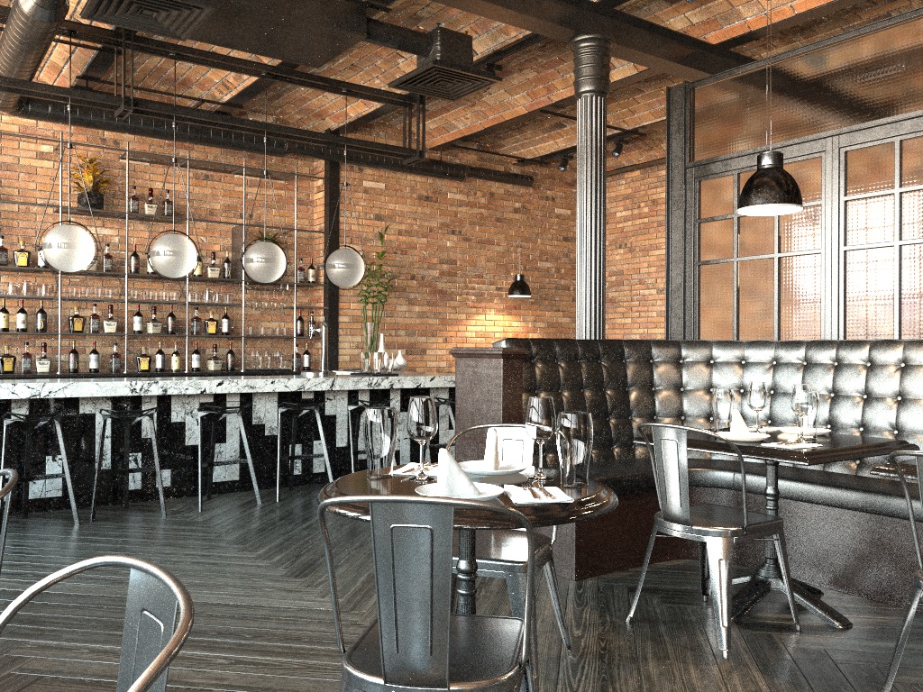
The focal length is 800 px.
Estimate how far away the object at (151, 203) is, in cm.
777.1
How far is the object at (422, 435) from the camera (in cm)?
236.4
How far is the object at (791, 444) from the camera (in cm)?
327.6
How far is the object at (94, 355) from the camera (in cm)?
748.4
